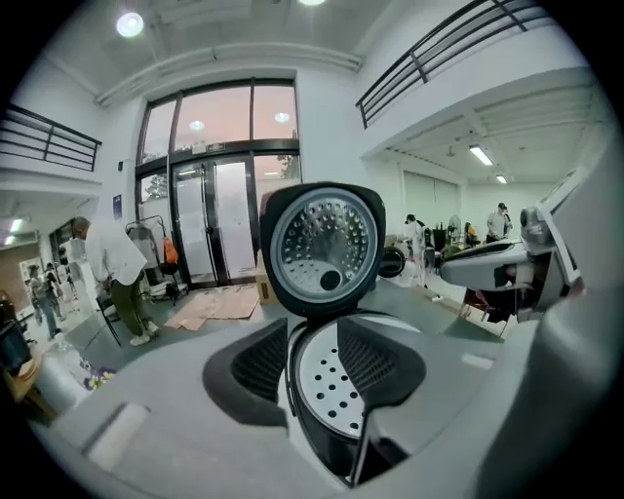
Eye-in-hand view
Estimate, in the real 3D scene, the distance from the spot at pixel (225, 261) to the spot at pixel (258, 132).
2.58m
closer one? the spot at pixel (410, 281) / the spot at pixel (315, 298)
the spot at pixel (315, 298)
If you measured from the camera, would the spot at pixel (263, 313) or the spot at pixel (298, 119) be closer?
the spot at pixel (263, 313)
